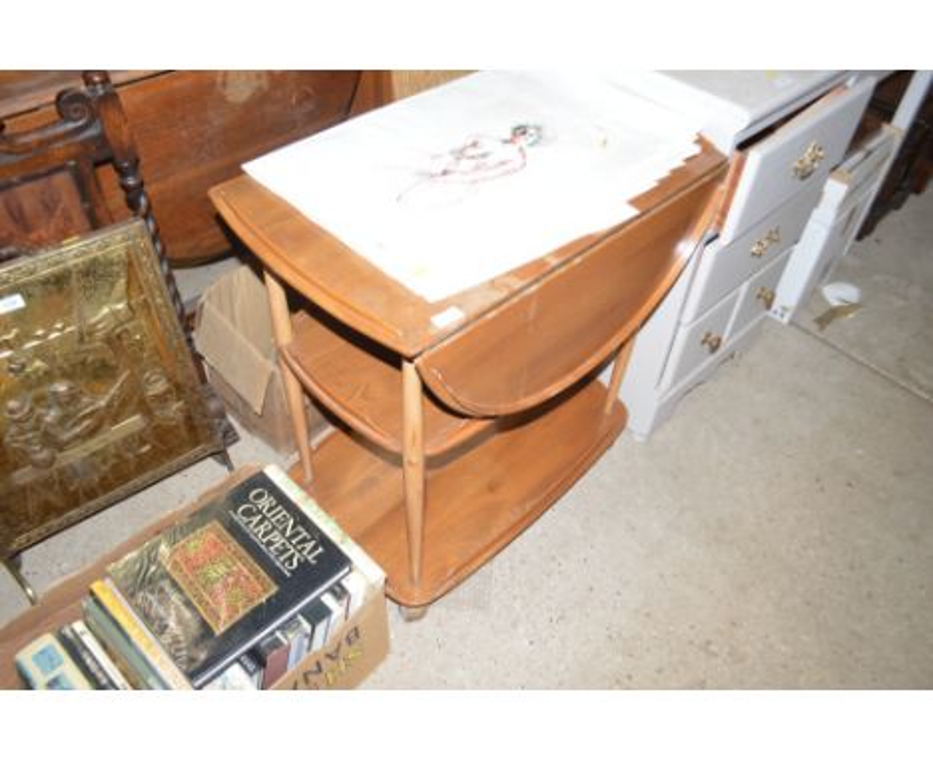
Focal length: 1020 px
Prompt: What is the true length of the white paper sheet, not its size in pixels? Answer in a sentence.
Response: Physically, the white paper sheet is about 0.60 metres in length.

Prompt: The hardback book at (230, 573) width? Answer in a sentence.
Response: The hardback book at (230, 573) measures 0.28 metres across.

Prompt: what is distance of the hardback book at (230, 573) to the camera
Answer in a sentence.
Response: The z-distance from the camera to the hardback book at (230, 573) is 1.43 metres.

